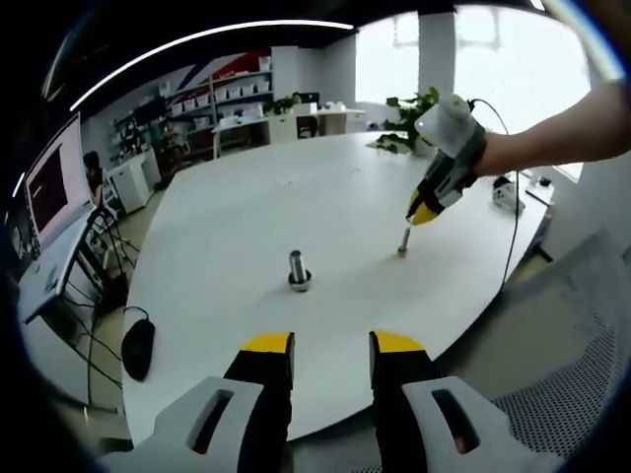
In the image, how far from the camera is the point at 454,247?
0.380m

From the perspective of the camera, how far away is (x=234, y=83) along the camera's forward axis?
3408 millimetres

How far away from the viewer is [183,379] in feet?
0.616

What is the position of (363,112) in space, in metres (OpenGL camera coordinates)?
(0.579, 2.095, -2.904)

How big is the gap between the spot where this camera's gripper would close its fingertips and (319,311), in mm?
171

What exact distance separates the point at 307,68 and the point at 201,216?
515.5cm

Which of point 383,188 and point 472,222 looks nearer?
point 472,222

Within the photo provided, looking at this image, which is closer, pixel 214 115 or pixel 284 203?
pixel 284 203

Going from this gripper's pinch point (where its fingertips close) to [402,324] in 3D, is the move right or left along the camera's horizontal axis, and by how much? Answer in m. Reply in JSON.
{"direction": "right", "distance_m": 0.108}

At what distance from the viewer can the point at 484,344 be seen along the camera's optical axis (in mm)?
220

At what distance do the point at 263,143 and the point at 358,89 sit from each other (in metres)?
2.186

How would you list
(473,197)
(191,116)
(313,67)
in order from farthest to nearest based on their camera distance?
1. (313,67)
2. (191,116)
3. (473,197)

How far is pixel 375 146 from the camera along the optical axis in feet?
3.198

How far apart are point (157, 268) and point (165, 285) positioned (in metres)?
0.071

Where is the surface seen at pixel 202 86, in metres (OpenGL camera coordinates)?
(-2.869, 3.563, -3.130)

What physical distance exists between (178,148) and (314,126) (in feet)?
8.953

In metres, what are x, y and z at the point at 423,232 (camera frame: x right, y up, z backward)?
(0.209, 0.021, -0.423)

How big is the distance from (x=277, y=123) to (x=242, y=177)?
7.421 ft

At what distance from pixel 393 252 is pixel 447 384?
336 millimetres

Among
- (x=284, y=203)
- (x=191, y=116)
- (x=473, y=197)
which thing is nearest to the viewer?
(x=284, y=203)

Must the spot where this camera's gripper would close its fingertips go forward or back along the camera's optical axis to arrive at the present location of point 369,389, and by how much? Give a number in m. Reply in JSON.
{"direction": "forward", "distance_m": 0.074}

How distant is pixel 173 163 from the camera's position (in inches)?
119.29

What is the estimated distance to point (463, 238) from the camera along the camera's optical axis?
40.2cm

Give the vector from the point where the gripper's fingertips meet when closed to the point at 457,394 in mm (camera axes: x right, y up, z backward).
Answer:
(47, -2, 78)

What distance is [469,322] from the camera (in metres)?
0.251

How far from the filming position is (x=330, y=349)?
243 mm
